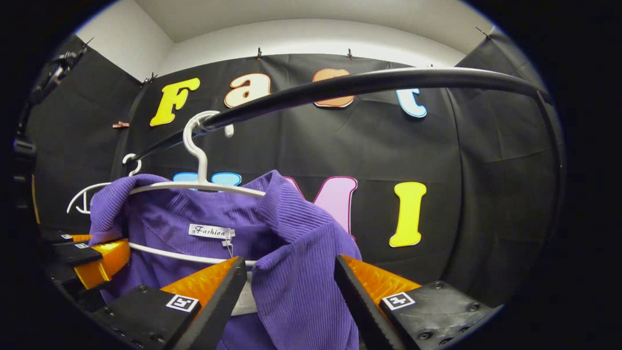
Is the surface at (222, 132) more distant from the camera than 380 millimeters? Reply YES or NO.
YES.
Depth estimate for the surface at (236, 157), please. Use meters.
It's 0.703 meters away.
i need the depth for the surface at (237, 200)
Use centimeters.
That's 22.3 centimeters.
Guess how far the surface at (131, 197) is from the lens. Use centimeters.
Approximately 14.5 centimeters.
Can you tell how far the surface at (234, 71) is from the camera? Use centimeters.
Maybe 79.2 centimeters.
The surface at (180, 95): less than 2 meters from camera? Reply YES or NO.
YES.
